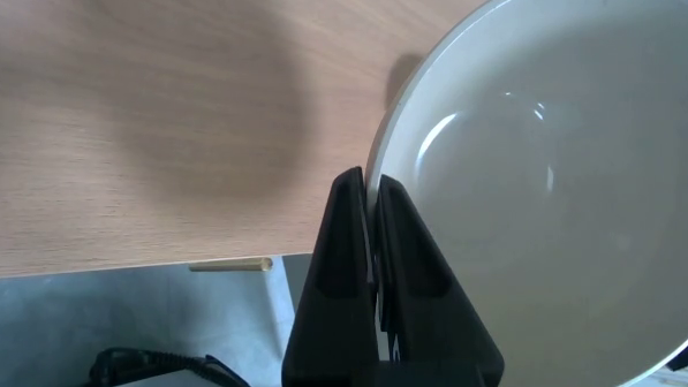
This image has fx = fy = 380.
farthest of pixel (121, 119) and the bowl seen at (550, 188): the bowl seen at (550, 188)
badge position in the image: no badge visible
